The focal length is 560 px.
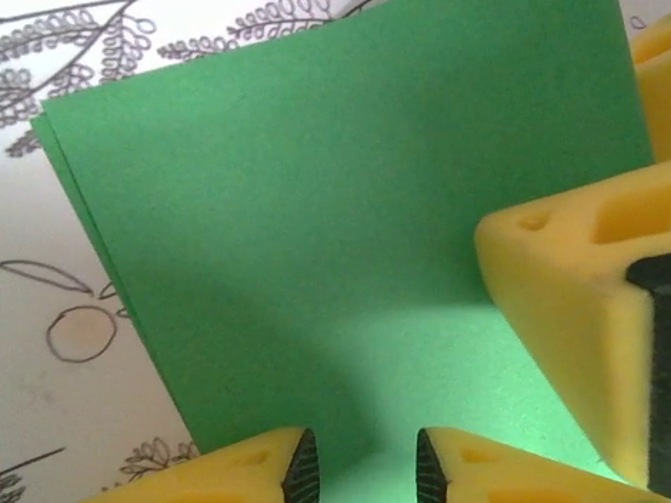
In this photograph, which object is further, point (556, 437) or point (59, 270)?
point (556, 437)

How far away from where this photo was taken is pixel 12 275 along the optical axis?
0.238ft

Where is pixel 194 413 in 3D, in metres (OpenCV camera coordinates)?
(-0.021, 0.025, 0.085)

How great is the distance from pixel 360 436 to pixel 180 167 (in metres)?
0.055

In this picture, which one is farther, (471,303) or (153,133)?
(471,303)

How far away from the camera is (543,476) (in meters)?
0.070

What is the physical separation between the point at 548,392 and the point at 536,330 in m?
0.037

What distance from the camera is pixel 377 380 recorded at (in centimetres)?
9.7

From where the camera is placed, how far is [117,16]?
0.247 ft

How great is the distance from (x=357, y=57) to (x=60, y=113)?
0.044 meters

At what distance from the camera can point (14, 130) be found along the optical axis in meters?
0.071

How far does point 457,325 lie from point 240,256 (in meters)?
0.041

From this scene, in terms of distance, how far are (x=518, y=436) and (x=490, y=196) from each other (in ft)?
0.164

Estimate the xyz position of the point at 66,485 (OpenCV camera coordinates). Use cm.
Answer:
(-3.7, 3.2, 7.8)

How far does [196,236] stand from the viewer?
8.2cm

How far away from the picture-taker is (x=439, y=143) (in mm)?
92

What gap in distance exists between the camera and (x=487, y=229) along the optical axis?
0.087 metres

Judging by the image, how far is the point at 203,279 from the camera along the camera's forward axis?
83 mm

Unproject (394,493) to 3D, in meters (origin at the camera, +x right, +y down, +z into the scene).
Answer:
(0.011, 0.045, 0.102)

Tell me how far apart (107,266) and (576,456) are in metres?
0.099
